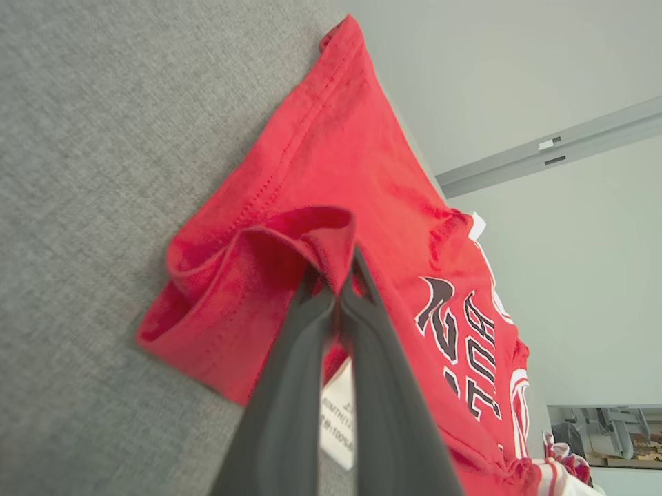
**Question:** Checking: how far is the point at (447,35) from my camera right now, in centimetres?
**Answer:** 52.6 cm

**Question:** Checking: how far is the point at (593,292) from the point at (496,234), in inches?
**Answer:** 11.5 in

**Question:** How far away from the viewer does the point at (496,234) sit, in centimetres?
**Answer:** 77.4 cm

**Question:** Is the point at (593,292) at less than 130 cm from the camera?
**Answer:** yep

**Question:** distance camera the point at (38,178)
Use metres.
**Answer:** 0.082 m

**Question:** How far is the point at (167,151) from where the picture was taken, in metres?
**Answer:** 0.111 m

